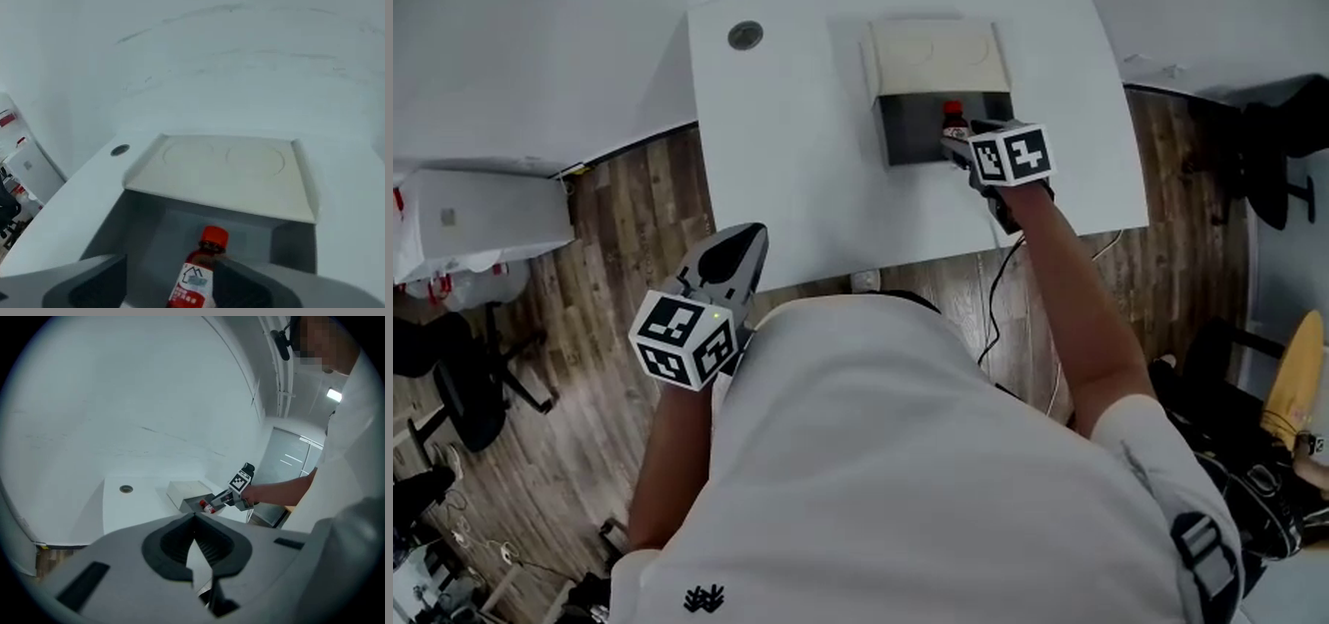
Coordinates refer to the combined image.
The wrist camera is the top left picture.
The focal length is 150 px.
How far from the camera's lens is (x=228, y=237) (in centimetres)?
16.2

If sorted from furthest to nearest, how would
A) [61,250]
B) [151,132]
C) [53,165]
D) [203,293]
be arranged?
[53,165] → [151,132] → [61,250] → [203,293]

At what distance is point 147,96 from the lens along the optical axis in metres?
0.41

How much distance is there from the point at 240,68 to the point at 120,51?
306mm

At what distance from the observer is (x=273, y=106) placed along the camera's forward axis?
0.34 meters

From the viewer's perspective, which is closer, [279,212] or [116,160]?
[279,212]

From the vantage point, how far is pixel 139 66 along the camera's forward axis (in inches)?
14.20

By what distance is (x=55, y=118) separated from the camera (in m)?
0.54

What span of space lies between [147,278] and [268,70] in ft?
1.39

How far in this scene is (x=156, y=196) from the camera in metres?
0.21

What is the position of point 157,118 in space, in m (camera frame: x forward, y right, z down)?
(0.440, -0.104, -0.110)

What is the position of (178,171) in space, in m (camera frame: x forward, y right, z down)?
(0.185, -0.017, 0.023)

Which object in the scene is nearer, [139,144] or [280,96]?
[280,96]

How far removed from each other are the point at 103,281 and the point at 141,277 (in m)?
0.12

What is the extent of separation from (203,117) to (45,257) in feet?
1.56

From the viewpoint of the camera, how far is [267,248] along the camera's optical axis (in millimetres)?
143

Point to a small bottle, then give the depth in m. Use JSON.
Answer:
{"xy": [192, 293], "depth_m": 0.089}

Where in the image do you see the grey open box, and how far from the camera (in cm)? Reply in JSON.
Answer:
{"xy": [149, 219], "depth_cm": 19.6}

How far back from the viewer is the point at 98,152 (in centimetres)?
43.4
